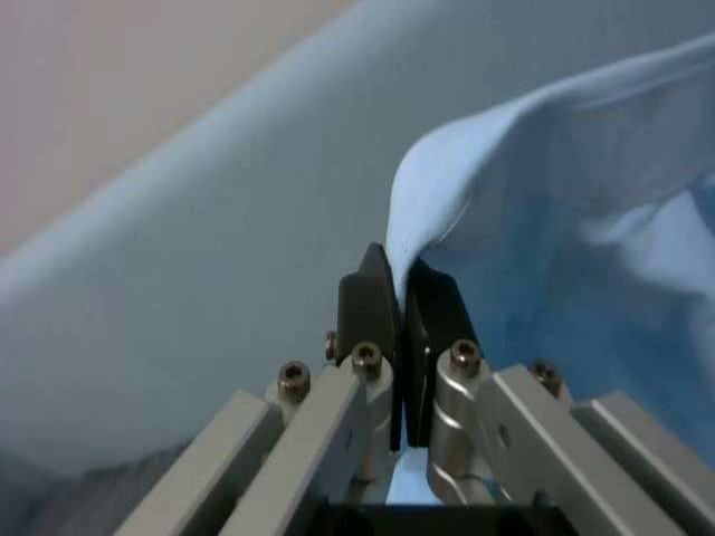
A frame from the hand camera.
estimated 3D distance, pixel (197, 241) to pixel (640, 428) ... 0.545 m
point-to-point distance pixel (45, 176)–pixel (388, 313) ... 0.784 m
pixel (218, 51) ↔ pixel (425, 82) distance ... 0.317 m
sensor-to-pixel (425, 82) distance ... 0.422 m
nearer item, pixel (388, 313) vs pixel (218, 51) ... pixel (388, 313)
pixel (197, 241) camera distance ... 0.531 m
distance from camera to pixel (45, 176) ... 0.642 m
